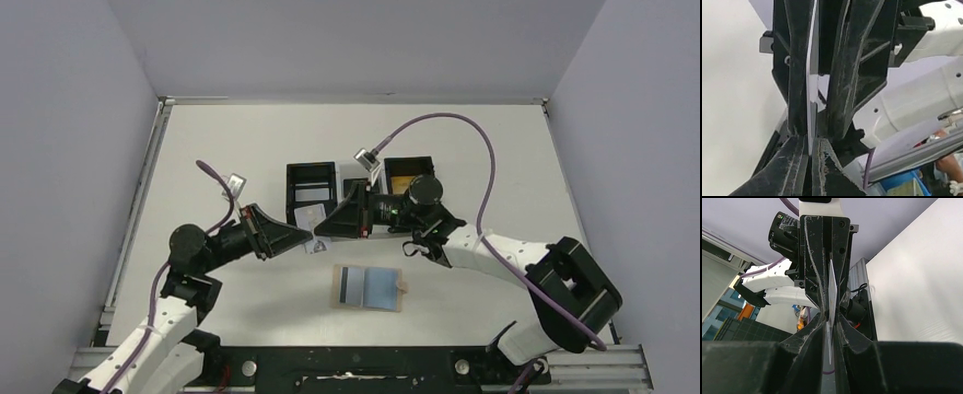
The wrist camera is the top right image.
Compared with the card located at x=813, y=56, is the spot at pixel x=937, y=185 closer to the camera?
no
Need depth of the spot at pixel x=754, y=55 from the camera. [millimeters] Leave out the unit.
692
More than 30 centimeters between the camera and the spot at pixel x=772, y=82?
yes
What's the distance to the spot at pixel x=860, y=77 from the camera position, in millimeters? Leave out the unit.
197
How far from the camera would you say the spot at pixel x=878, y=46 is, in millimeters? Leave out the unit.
196
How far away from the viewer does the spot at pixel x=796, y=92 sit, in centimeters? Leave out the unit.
14.9
